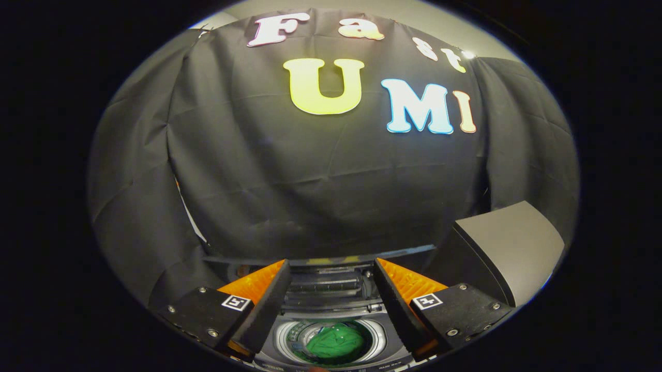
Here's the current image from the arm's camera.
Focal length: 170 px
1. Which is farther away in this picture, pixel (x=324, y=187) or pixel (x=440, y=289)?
pixel (x=324, y=187)
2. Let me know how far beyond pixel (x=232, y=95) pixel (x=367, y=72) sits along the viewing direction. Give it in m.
approx. 0.115 m
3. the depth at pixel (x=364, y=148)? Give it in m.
approx. 0.691 m
